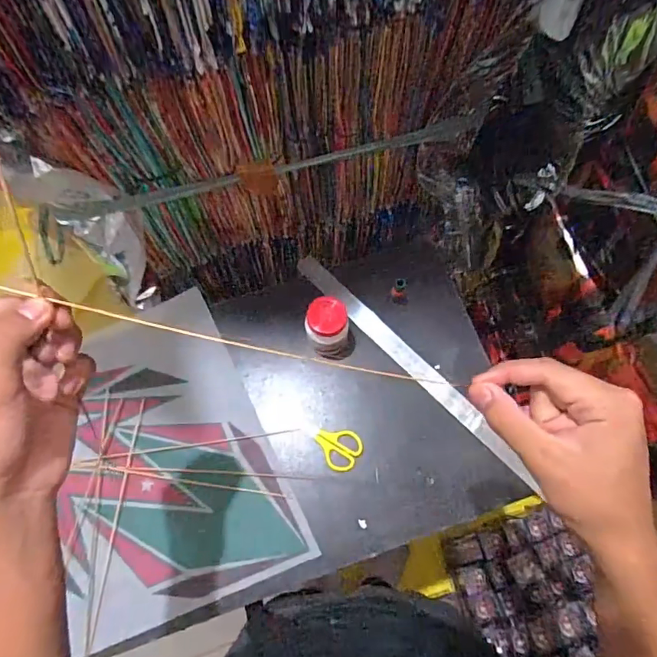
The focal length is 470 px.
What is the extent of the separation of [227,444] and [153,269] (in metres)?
0.305

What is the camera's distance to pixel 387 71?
1.783 feet

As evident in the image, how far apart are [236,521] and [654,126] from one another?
26.14 inches

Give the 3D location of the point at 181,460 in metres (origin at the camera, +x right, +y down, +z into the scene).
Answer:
(-0.198, 0.179, 0.640)

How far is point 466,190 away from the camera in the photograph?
818 mm

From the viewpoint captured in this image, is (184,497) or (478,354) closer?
(184,497)

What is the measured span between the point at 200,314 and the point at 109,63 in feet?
1.136

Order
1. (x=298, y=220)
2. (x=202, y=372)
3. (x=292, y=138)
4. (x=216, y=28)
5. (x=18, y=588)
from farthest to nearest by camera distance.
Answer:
(x=298, y=220), (x=202, y=372), (x=292, y=138), (x=216, y=28), (x=18, y=588)

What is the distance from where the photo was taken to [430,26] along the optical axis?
1.647 feet

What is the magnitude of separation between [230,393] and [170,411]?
0.087 metres

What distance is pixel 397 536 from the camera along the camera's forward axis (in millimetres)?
610

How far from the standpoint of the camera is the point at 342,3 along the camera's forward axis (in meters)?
0.446

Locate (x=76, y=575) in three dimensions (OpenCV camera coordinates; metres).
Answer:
(-0.312, 0.306, 0.588)

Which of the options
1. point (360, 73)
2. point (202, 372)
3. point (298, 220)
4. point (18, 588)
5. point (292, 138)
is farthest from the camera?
point (298, 220)

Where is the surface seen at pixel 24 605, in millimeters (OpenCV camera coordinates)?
(-183, 167, 285)

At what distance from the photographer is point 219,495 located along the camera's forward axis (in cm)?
62.5

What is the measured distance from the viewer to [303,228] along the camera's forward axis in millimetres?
785

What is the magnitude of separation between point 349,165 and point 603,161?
0.327 metres

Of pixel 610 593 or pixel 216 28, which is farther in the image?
pixel 216 28

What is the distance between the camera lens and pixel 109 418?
64.2 centimetres

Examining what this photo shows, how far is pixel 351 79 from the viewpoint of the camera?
54.0cm

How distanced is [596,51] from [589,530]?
62.8 cm
